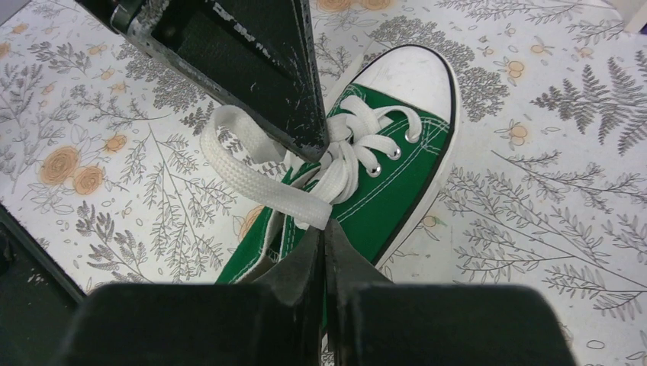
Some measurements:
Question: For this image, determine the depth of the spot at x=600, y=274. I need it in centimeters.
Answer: 19.0 centimeters

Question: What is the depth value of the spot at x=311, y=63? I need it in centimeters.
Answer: 13.1 centimeters

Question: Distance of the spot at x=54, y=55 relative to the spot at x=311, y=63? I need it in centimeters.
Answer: 39.2 centimeters

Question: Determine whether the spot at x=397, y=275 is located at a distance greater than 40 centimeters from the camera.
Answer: no

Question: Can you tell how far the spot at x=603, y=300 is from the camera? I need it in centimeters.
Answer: 18.4 centimeters

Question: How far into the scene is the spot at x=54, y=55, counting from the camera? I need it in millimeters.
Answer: 365 millimeters

